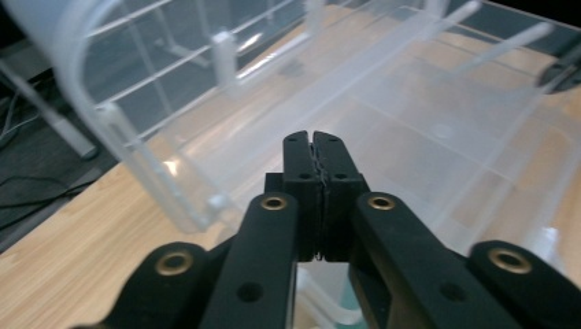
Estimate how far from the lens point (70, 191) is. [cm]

127.1 cm

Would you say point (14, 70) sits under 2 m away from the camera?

yes

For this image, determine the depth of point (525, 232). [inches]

12.7 in

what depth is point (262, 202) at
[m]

0.079 m

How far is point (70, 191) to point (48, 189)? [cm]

10.6 cm

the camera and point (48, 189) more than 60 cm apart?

yes

